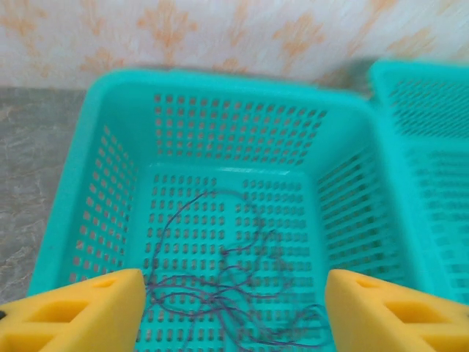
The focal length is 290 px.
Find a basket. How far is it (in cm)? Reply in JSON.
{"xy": [220, 81], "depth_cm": 25.7}
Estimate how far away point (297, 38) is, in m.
0.32
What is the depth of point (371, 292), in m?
0.07
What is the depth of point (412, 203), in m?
0.23
